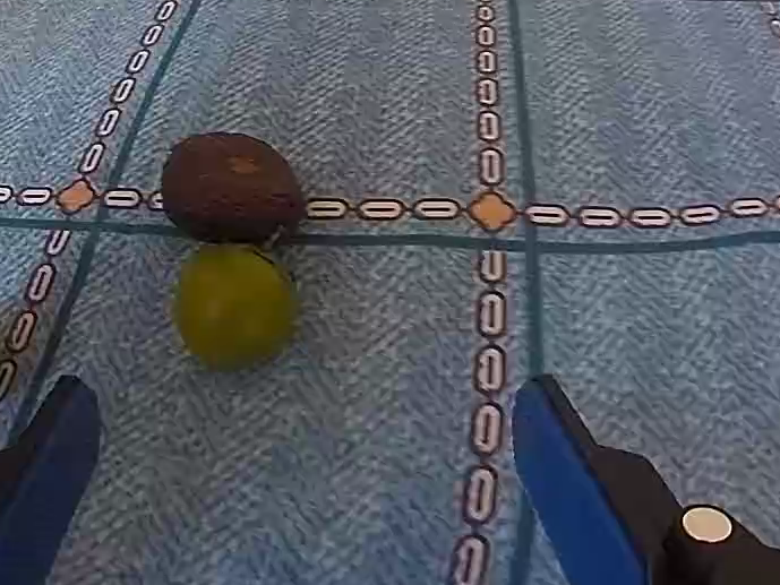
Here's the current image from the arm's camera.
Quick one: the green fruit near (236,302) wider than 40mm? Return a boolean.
false

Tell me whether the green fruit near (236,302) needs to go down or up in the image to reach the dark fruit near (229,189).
up

